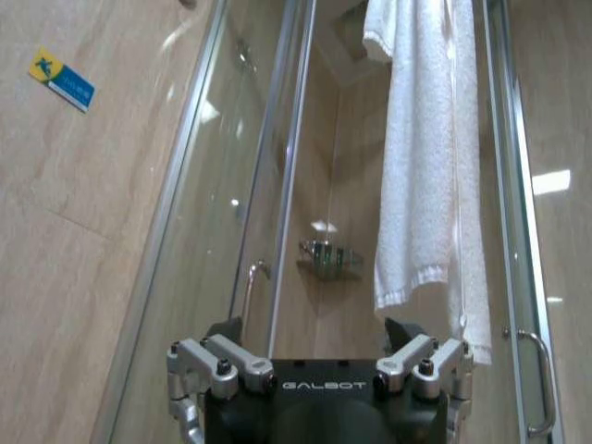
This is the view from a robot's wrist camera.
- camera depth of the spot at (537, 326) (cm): 65.7
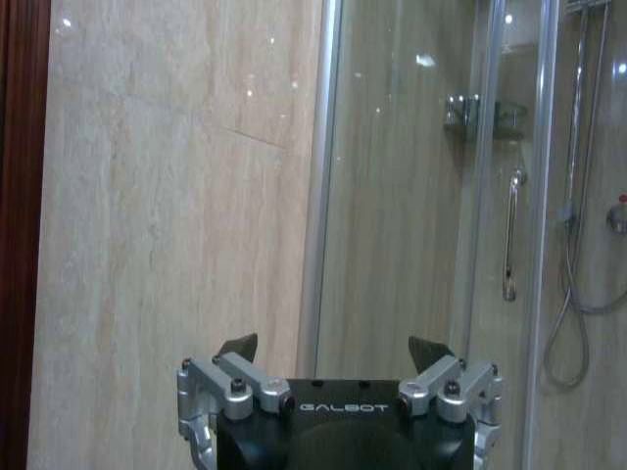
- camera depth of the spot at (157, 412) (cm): 57.3
